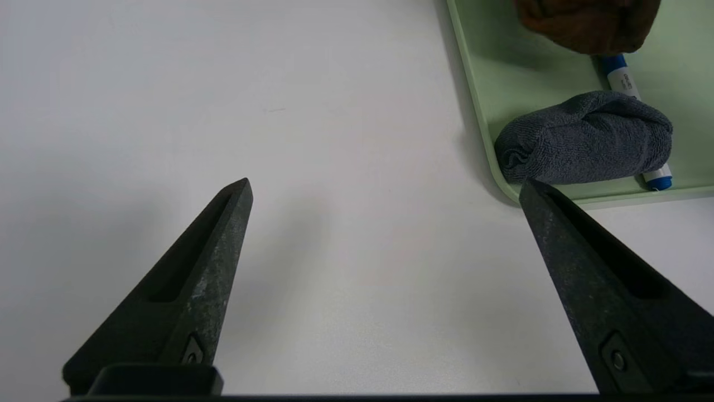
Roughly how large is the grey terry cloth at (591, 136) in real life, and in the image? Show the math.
Actual span ≈ 12.3 cm
Edge pixels: (495, 151), (671, 124)
Span in pixels = √((671 − 495)² + (151 − 124)²) = 178 px
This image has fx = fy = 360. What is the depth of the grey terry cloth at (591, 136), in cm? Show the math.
Depth = focal length × actual span / span in pixels = 360 × 12.3 / 178 = 24.9 cm
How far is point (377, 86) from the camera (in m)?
0.277
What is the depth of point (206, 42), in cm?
26.5
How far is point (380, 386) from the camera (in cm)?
21.7
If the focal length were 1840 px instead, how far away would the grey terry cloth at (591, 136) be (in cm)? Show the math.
Depth = focal length × actual span / span in pixels = 1840 × 12.3 / 178 = 127.1 cm
